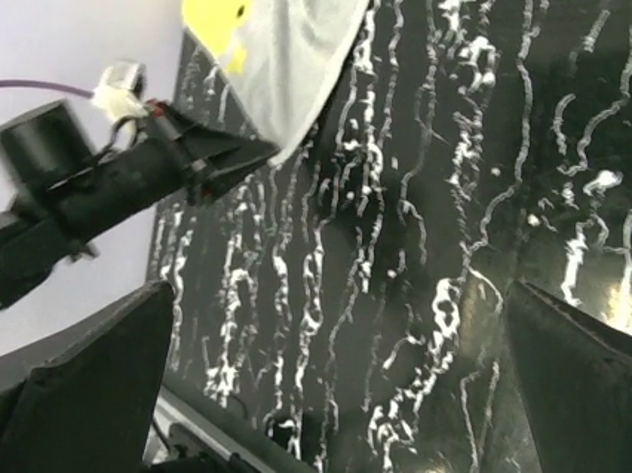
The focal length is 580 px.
As seen in the photo, which lies farther from the camera: point (217, 451) or point (493, 151)?
=> Point (217, 451).
Depth estimate for point (309, 344), please.
=> About 0.567 m.
Which is nearer in depth, point (344, 272) or point (524, 65)?
=> Point (524, 65).
Point (619, 362) further away than point (158, 34)?
=> Nope.
So how far is point (619, 362) from point (158, 34)?
=> About 0.883 m.
